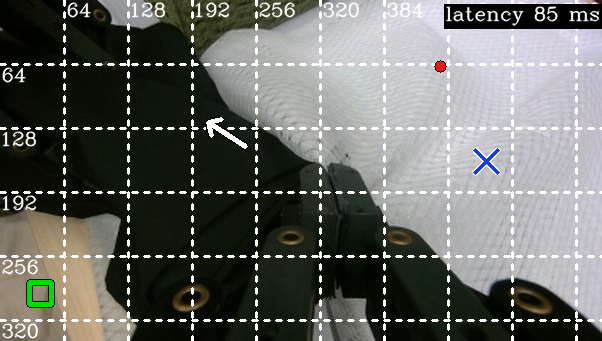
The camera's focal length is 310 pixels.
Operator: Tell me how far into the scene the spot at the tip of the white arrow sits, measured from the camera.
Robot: 14.2 cm
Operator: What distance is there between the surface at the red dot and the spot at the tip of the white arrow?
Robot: 22.7 cm
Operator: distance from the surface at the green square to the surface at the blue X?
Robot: 36.0 cm
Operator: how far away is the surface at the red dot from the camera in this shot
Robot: 27.6 cm
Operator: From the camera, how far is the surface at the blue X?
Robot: 23.3 cm
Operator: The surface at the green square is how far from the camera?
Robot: 24.1 cm
